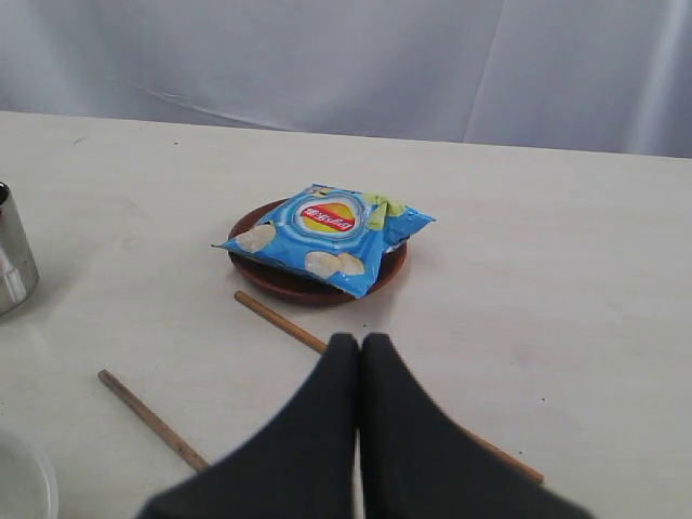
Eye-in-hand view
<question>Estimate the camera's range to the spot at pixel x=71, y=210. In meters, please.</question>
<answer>about 0.510 meters</answer>
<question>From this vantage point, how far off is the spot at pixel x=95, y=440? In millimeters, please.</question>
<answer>about 310 millimeters</answer>
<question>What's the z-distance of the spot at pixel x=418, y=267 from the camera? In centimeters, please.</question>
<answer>about 46.1 centimeters</answer>
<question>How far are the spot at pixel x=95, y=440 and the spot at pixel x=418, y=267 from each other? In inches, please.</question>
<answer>about 10.7 inches</answer>
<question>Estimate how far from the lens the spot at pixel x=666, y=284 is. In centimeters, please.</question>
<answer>about 45.9 centimeters</answer>
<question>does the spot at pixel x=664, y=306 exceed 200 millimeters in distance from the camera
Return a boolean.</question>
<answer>true</answer>
